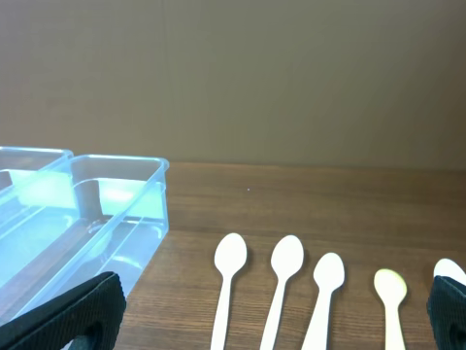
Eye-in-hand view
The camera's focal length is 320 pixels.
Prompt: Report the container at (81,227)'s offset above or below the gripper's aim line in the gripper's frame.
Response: 6.8 inches down

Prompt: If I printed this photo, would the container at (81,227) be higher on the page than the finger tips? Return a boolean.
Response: true

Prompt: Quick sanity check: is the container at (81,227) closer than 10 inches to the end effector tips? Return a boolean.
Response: false

